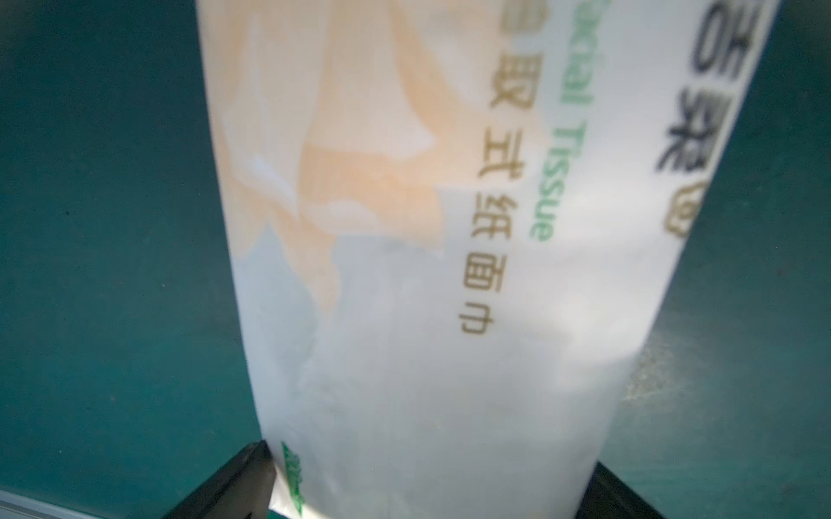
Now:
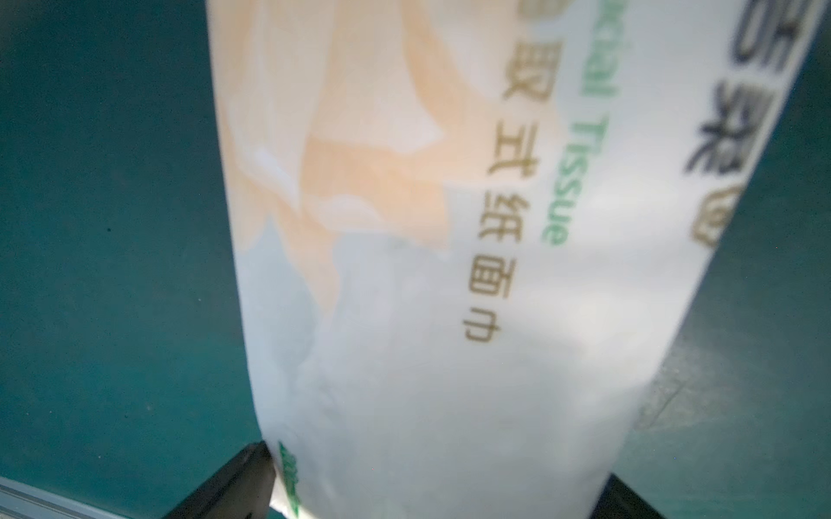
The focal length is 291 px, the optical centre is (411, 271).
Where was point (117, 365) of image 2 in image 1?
[77, 354]
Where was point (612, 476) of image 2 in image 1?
on the gripper
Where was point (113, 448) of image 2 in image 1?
[75, 443]
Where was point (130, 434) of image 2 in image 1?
[93, 427]
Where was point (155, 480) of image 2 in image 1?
[121, 476]
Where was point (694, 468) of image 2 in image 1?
[664, 449]
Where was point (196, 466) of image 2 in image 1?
[165, 460]
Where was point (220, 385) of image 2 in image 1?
[189, 373]
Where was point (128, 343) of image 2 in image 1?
[90, 330]
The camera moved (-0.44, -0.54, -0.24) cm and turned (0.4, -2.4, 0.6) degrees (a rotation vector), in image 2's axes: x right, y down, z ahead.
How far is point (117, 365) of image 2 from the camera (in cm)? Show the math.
Same point in image 1: (77, 354)
Lens distortion: small
Corrected for the turn = (77, 354) rotated by (-0.4, 2.4, -0.6) degrees = (104, 356)
Shift in x = 104 - 117 = -13 px
Pixels from centre = 104 - 411 = -307 px
Depth = (focal length * move right - pixels from centre * move ahead) / shift = (291 * (-0.44) - (-307) * (-0.24)) / (-13) = (-128.04 - 73.68) / (-13) = -201.72 / (-13) = 15.5 cm
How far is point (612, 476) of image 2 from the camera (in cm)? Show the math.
Same point in image 1: it moves with the camera, so can't triangulate
Depth ~ 7.0 cm
